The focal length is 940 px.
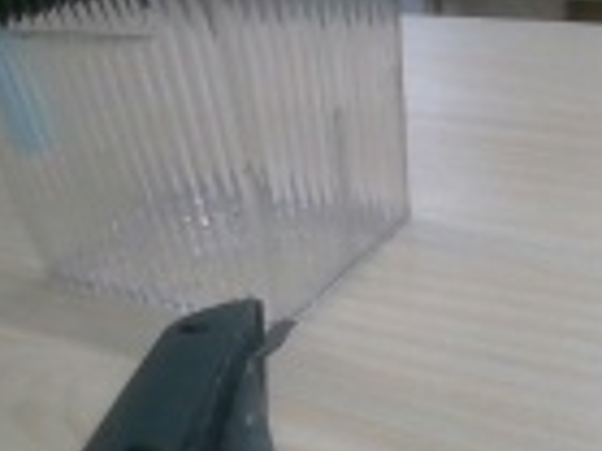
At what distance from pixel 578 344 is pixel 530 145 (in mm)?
130

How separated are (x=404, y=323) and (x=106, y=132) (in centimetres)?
9.6

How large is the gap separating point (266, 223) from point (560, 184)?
0.123 m

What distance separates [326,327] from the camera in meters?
0.264

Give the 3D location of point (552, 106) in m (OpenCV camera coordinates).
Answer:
(0.104, -0.049, 0.383)

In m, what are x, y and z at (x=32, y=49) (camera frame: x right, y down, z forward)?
(-0.070, -0.046, 0.262)

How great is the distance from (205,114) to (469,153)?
14.6 cm

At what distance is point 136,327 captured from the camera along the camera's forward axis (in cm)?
28.1

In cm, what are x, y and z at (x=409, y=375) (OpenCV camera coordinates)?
(2.8, 3.9, 23.9)

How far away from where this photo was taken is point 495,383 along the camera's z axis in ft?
0.753

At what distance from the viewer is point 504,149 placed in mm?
353

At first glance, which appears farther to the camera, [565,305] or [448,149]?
[448,149]

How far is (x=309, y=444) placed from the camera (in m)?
0.222

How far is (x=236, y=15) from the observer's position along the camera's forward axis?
0.736 ft

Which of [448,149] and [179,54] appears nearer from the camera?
[179,54]

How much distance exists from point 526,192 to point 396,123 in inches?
2.16

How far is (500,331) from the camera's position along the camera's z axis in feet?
0.818

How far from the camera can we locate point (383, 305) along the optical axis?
10.65 inches

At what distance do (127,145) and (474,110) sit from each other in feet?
0.590

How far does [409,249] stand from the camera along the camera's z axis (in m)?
0.297
